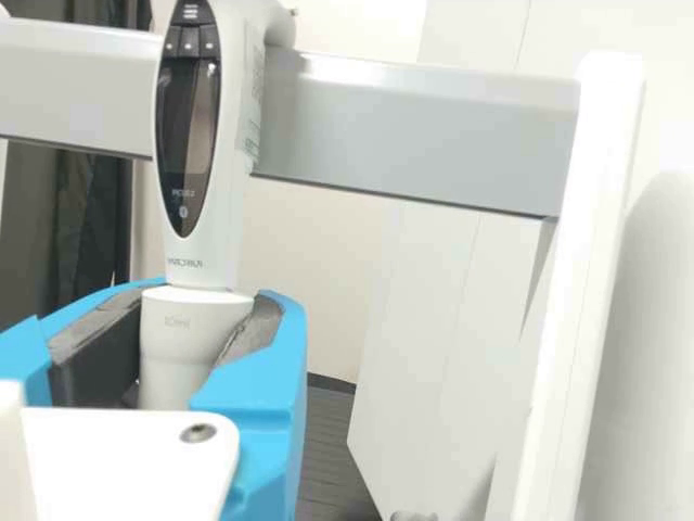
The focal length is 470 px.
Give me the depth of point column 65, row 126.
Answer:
About 20.2 centimetres
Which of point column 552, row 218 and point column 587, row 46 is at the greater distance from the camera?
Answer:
Point column 587, row 46
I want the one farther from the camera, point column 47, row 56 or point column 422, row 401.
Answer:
Point column 422, row 401
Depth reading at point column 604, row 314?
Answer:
About 16.2 centimetres
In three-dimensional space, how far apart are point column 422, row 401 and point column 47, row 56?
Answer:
About 30.2 centimetres
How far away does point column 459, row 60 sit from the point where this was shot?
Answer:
About 34.6 centimetres
